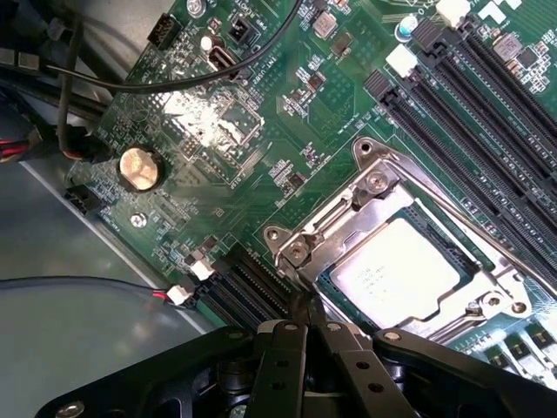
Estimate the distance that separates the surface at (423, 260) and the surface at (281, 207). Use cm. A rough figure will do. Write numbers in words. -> six centimetres
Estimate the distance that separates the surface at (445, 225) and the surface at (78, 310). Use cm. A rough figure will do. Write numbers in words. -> sixteen centimetres
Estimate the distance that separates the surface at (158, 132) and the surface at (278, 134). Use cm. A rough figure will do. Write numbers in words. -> six centimetres
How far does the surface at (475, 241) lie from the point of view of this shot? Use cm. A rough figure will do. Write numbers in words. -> fourteen centimetres
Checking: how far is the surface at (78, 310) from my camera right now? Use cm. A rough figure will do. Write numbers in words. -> fourteen centimetres
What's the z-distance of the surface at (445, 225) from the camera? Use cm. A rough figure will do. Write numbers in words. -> fourteen centimetres
